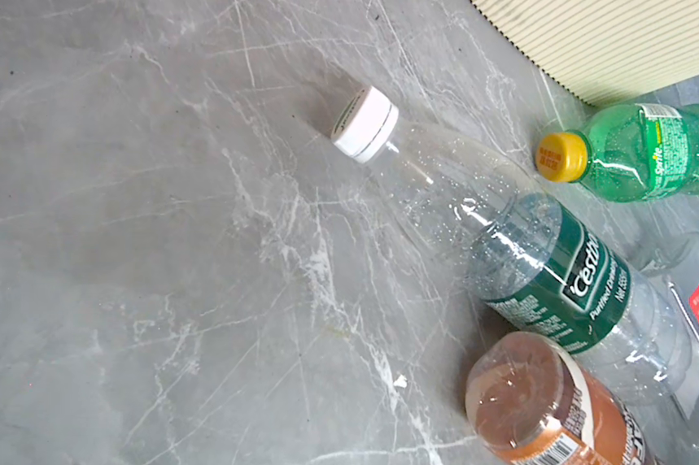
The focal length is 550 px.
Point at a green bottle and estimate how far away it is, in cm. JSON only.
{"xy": [648, 150], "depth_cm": 35.1}
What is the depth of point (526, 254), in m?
0.27
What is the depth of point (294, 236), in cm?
26.6
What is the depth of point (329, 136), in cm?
28.9
